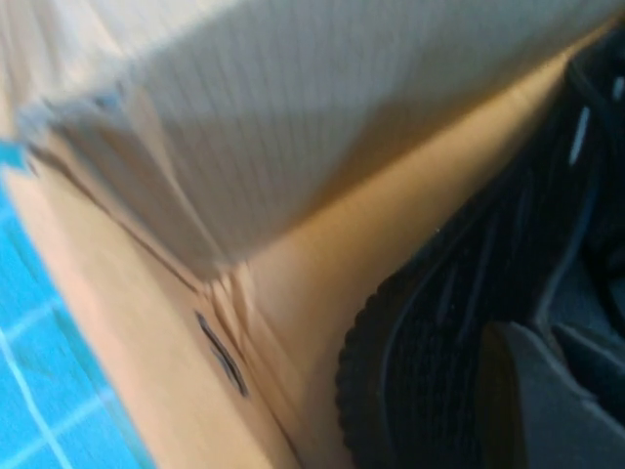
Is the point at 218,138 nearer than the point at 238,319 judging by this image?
Yes

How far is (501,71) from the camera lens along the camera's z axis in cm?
21.1

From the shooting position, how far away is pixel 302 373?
0.21m

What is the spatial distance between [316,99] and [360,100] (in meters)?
0.02

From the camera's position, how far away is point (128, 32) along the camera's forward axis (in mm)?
101

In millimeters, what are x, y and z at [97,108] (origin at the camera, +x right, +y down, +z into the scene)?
(-37, -23, 103)

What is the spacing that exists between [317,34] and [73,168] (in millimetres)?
56

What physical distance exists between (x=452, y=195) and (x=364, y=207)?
0.112ft

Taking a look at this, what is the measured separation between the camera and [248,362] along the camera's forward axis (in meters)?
0.21

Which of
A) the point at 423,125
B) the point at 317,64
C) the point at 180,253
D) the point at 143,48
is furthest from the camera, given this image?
the point at 423,125

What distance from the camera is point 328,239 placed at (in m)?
0.22

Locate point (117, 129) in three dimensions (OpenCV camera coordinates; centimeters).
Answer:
(-3.5, -2.1, 11.0)

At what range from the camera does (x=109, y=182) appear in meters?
0.12

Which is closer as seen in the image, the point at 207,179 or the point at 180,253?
the point at 207,179

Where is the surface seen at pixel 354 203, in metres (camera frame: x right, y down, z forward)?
(0.017, -0.015, 0.227)

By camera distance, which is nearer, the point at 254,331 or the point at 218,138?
the point at 218,138

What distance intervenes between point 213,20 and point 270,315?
131 millimetres

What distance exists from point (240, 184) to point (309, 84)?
37 mm

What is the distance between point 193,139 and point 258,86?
0.02 meters

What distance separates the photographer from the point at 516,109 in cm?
23.5

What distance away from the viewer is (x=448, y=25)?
0.15 meters

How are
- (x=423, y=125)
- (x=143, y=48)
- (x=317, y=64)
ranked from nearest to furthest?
(x=143, y=48), (x=317, y=64), (x=423, y=125)

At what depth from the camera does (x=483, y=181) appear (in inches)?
8.98
